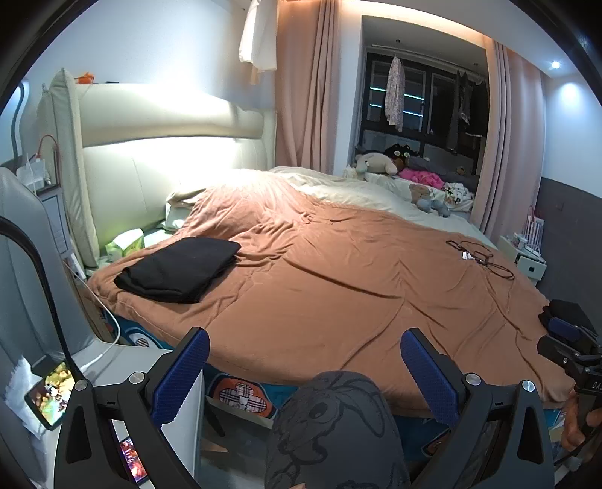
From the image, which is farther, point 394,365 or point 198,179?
point 198,179

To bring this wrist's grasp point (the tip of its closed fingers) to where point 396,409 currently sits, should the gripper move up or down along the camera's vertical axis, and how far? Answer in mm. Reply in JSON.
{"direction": "down", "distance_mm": 233}

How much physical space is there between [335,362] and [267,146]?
176.7 cm

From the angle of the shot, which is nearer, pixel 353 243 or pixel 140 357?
pixel 140 357

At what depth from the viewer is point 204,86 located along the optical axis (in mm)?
918

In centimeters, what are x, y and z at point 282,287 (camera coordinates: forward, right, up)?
(55.4, -5.1, -7.1)

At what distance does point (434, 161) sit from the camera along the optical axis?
2.176 m

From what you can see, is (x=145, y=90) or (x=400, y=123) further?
(x=400, y=123)

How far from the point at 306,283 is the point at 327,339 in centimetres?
19.6

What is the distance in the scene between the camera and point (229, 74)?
3.476 feet

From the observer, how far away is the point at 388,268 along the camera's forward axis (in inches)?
27.47

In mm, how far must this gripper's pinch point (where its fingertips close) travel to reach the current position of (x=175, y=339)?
363

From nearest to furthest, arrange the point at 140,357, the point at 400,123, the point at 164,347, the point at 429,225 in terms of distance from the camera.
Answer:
the point at 140,357 < the point at 164,347 < the point at 429,225 < the point at 400,123

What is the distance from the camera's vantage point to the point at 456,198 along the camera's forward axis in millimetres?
1579

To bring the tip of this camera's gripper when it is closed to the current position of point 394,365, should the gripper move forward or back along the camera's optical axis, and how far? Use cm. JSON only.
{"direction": "forward", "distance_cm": 22.5}

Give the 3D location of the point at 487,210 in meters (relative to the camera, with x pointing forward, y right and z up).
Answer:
(1.416, 1.490, 0.387)

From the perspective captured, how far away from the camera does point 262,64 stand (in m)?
1.161

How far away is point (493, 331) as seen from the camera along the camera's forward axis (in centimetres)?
43.1

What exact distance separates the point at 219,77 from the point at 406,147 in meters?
1.934

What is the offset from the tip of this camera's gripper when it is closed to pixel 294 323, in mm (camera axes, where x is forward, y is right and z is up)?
(316, -19, -94)

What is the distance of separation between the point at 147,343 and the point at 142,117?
820mm

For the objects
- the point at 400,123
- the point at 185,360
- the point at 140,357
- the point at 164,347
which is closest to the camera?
the point at 185,360

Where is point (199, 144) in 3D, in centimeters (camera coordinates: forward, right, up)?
(99.2, -53.0, 58.0)

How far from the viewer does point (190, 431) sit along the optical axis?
0.224m

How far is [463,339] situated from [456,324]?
57mm

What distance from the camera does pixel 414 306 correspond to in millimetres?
530

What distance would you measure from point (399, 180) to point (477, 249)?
0.974m
